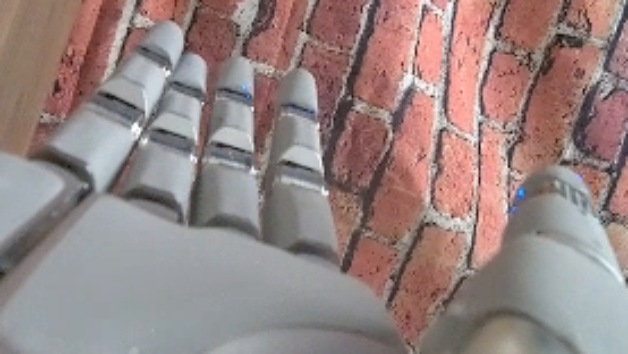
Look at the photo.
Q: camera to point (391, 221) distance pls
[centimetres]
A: ~64.3 centimetres
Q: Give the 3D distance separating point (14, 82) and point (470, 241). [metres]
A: ~0.528 metres
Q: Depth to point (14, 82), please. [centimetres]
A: ~41.4 centimetres
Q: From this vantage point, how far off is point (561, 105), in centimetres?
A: ~68.3 centimetres
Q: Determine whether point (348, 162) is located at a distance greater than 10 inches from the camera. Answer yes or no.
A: yes
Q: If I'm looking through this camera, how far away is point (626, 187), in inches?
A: ~28.0 inches
